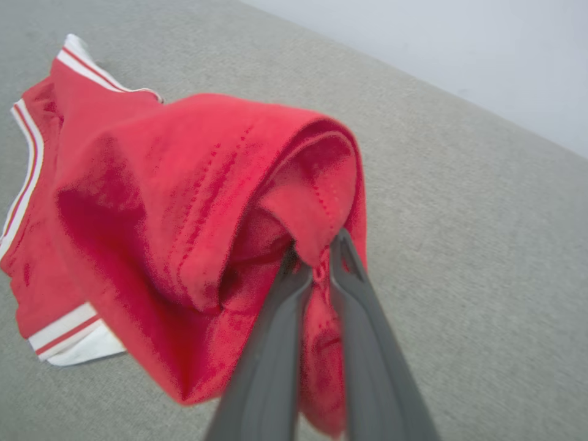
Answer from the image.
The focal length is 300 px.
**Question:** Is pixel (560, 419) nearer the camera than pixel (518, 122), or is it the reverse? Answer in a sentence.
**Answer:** I'd say pixel (560, 419).

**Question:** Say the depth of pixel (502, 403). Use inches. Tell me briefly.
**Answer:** Somewhere near 7.0 in.

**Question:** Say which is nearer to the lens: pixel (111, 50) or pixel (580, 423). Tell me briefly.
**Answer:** Going with pixel (580, 423).

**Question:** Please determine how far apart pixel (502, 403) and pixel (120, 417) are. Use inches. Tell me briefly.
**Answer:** roughly 9.2 in

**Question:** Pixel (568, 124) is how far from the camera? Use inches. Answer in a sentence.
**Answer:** I'd estimate 17.5 in.

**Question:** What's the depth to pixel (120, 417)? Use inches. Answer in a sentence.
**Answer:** It's 7.1 in away.

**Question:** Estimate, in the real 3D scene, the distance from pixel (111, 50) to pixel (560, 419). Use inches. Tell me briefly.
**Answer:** roughly 20.4 in

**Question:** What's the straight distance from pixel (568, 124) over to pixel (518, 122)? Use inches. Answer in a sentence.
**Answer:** That's roughly 2.9 in.

